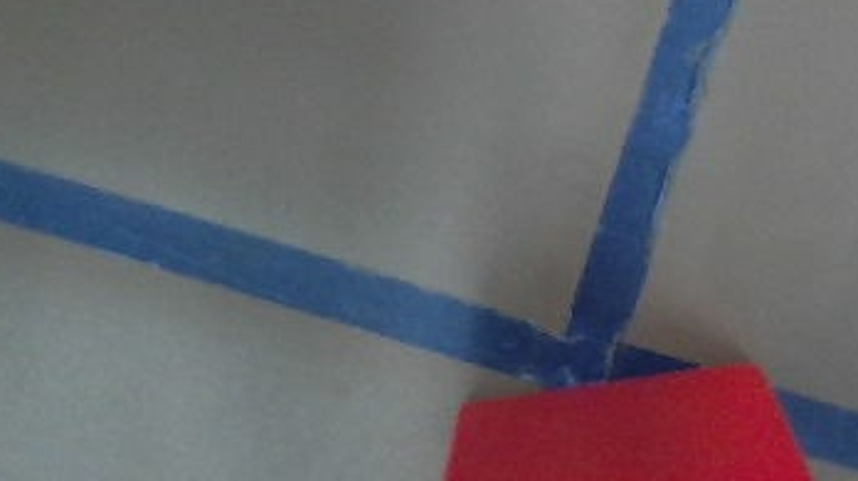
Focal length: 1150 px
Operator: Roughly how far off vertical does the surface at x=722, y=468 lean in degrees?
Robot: 2°.
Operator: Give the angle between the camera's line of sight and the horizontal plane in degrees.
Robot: 73°.
